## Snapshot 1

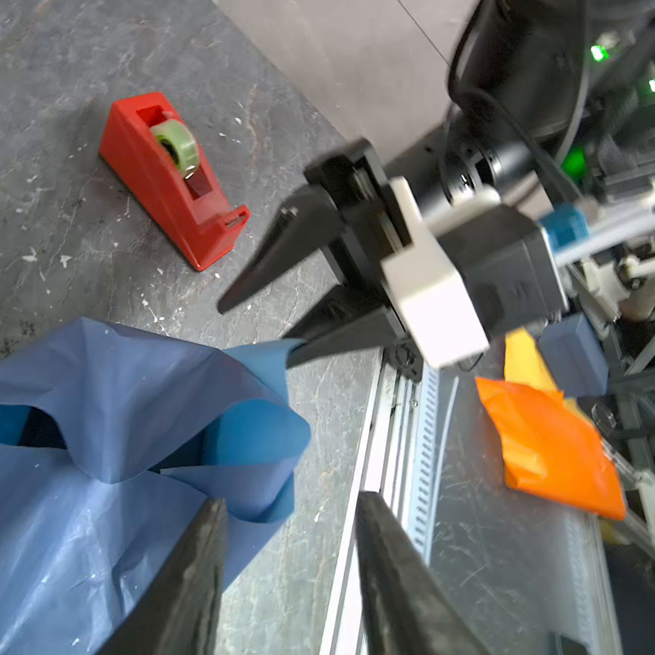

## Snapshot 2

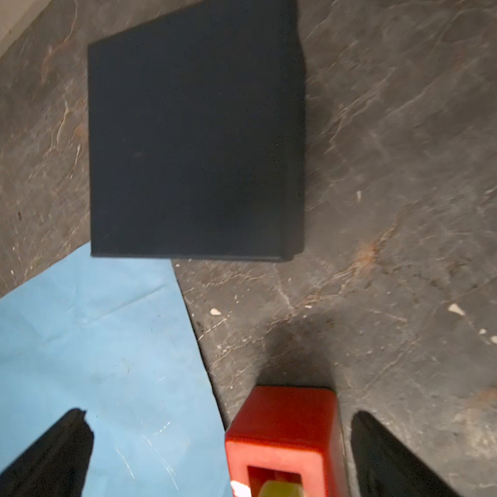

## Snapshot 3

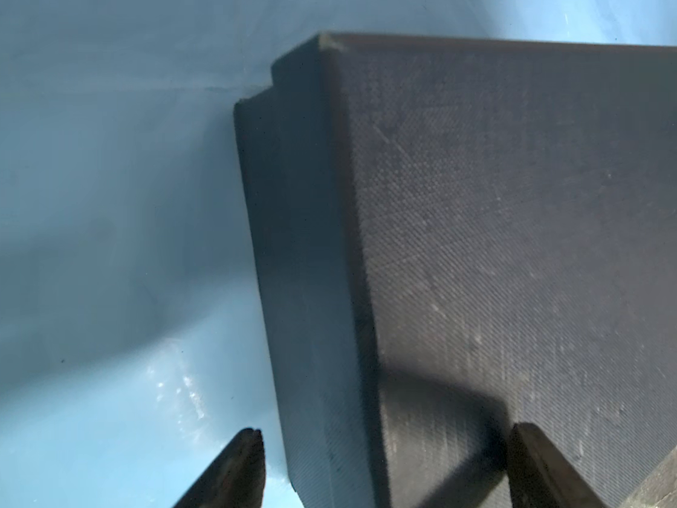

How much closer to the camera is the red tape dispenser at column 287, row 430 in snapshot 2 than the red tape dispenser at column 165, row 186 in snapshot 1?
17.4 centimetres
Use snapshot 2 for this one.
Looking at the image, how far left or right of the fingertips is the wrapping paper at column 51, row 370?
19.4 centimetres to the left
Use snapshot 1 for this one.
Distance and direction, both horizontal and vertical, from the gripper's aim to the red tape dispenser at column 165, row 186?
11.8 centimetres to the left and 3.1 centimetres up
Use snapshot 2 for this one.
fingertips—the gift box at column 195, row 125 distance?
around 13.6 centimetres
